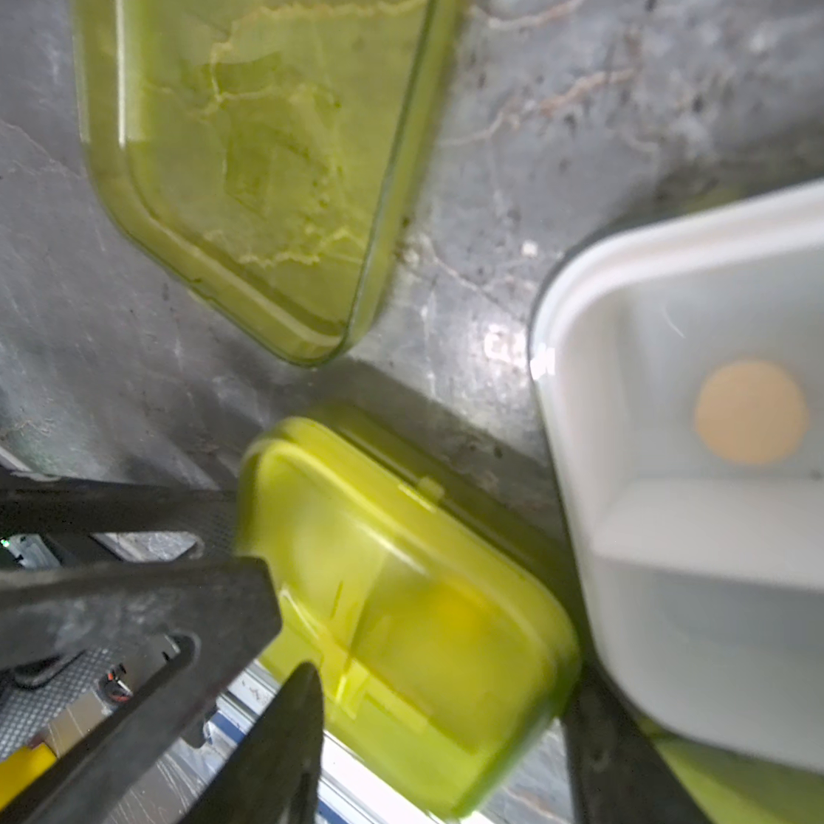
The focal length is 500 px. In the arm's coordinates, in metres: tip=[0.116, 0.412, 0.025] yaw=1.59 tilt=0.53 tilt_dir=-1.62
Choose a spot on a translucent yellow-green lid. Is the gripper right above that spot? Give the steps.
Translucent yellow-green lid: pixel (439, 643)
Going straight down, the gripper lands at: (453, 686)
Error right in the picture: about 0.000 m
Error up in the picture: about 0.014 m
Picture right, in the arm's axes = (cos(yaw), sin(yaw)) = (cos(1.59), sin(1.59)) = (-0.019, 1.000)
Picture up, in the arm's axes = (-sin(yaw), cos(yaw)) = (-1.000, -0.019)
Move = error right * picture right + error up * picture up = 0.000 * (-0.019, 1.000) + 0.014 * (-1.000, -0.019) = (-0.014, 0.000) m
New position = tip + move = (0.116, 0.412) + (-0.014, 0.000) = (0.102, 0.412) m
Distance to move = sqrt((-0.014)^2 + 0.000^2) = 0.014 m
Lined up (within 0.02 m)? 0.014 < 0.02, so yes
